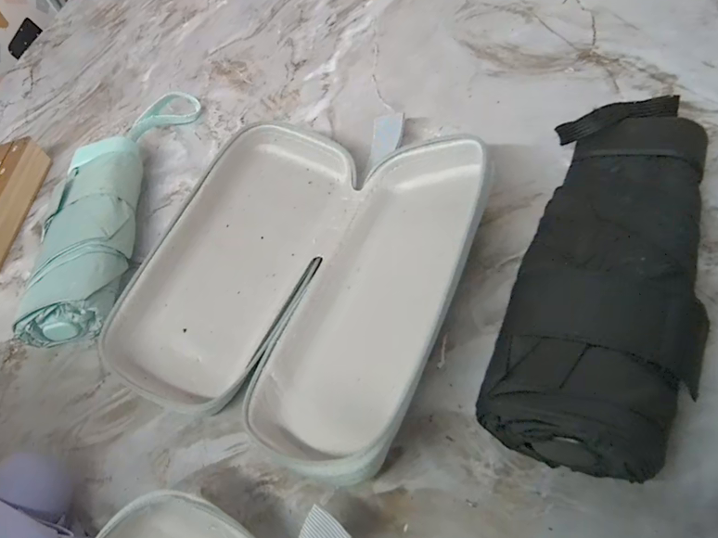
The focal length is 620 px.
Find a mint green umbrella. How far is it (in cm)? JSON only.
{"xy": [90, 231], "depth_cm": 40.2}
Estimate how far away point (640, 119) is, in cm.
28.3
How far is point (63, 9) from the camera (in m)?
0.79
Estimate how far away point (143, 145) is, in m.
0.51
